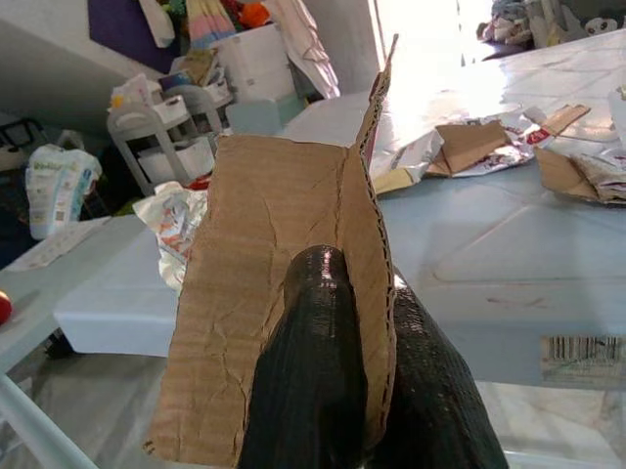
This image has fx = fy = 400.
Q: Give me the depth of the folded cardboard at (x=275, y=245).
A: 13.4 cm
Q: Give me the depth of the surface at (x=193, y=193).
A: 33.1 cm
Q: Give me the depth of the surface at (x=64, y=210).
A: 152.0 cm
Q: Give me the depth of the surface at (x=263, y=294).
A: 12.6 cm
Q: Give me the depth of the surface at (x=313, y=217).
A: 13.8 cm
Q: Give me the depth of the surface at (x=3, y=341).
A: 88.7 cm
